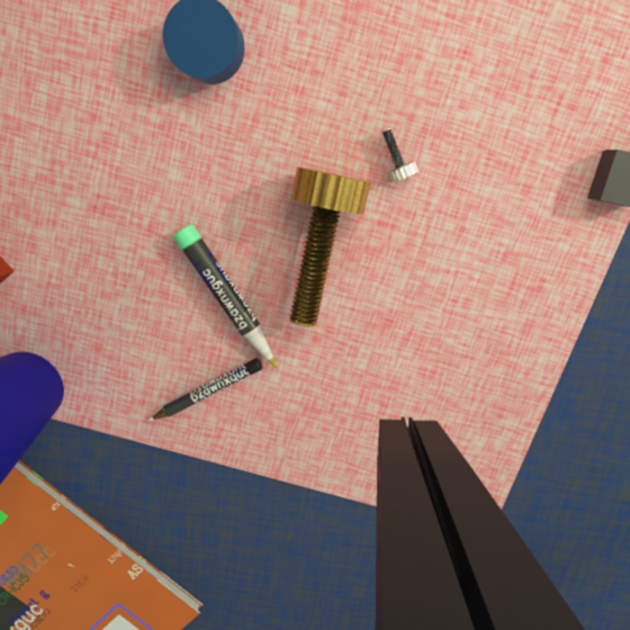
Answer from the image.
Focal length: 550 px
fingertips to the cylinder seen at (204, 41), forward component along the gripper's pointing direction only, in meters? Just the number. 0.270
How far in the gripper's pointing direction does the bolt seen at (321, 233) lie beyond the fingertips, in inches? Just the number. 10.4
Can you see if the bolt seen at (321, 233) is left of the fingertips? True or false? True.
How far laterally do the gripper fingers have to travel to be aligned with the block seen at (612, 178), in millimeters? 169 right
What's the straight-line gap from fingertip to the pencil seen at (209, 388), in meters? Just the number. 0.323
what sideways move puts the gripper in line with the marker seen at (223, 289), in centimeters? 8.5 left
